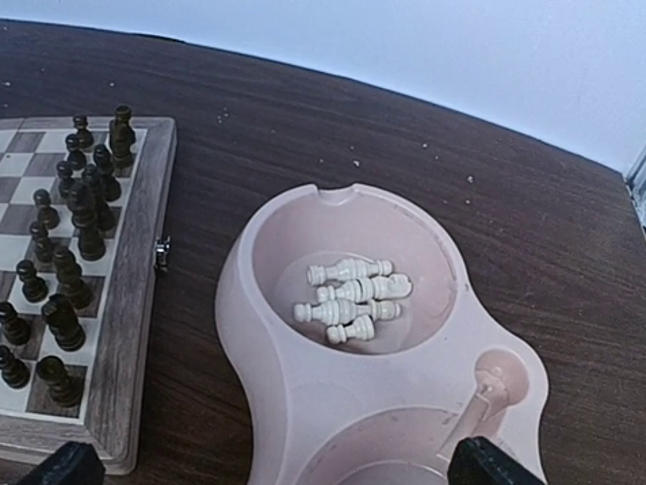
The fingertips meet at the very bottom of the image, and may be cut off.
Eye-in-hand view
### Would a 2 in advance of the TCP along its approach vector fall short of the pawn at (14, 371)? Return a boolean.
True

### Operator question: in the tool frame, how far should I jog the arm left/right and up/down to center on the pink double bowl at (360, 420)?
Right 1.5 in, down 2.8 in

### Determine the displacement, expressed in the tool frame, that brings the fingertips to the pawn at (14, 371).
Left 5.2 in, down 2.4 in, forward 3.6 in

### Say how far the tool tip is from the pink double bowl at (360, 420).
4.4 in

